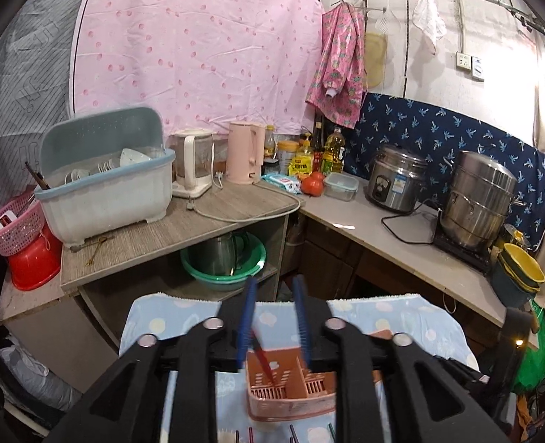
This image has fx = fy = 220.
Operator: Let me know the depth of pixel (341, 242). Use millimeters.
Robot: 854 millimeters
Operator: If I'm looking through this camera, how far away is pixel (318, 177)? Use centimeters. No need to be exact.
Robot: 92 centimeters
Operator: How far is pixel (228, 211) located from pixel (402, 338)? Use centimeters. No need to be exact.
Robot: 63 centimeters
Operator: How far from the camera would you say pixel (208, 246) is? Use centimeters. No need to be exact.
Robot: 78 centimeters
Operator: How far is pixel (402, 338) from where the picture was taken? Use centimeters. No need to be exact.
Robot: 6 centimeters
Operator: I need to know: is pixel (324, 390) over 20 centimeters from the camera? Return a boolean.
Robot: True
